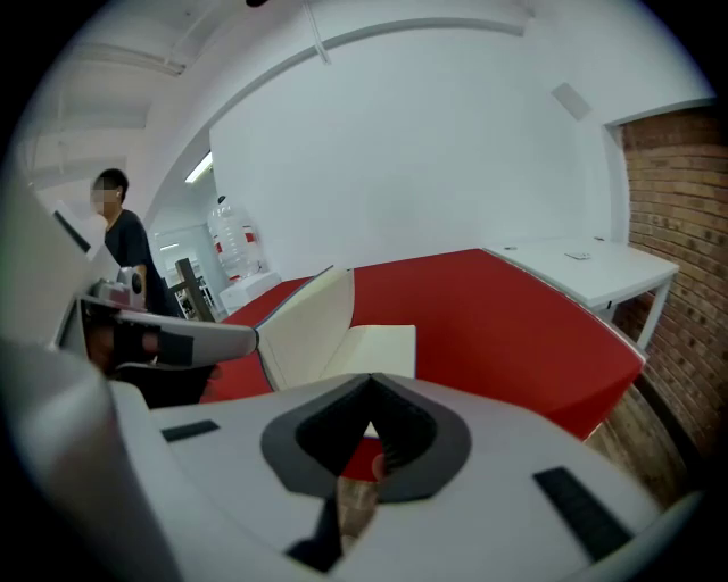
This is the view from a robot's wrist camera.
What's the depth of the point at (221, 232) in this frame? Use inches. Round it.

31 inches

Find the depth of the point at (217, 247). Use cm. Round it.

80 centimeters

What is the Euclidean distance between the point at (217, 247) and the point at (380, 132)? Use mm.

1067 millimeters

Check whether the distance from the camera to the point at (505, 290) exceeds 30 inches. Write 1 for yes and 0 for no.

0

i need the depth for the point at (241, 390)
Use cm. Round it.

25 centimeters

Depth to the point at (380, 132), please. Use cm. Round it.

66 centimeters

